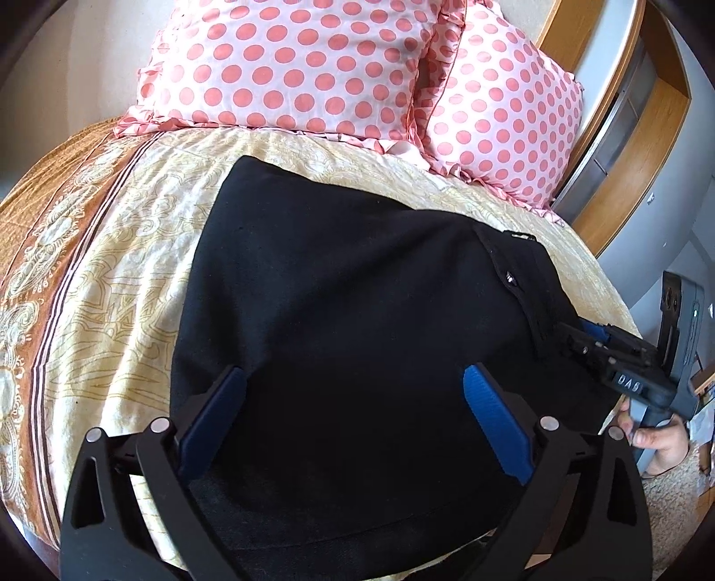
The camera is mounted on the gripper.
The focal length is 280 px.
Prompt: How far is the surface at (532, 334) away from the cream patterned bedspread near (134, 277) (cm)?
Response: 27.5

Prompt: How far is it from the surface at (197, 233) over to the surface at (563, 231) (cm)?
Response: 75.9

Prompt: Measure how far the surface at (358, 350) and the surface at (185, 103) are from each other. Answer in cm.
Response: 41.1

